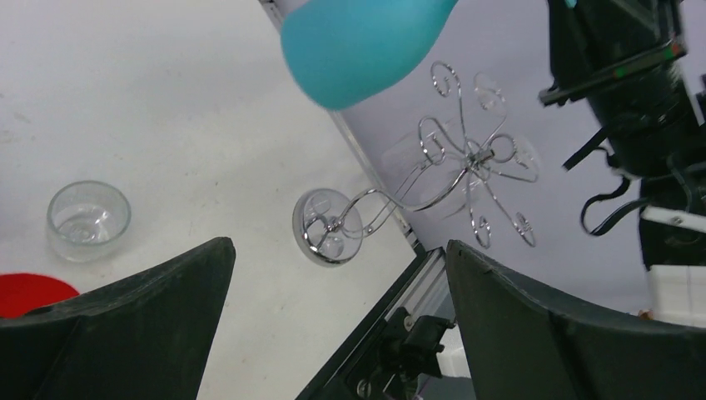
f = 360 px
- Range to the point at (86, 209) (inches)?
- 15 inches
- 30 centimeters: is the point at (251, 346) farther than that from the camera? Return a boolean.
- True
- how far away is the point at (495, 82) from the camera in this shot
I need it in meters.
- 0.65 meters
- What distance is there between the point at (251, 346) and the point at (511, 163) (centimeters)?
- 56 centimeters
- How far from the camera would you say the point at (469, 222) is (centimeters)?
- 80 centimeters
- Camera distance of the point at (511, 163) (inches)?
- 27 inches
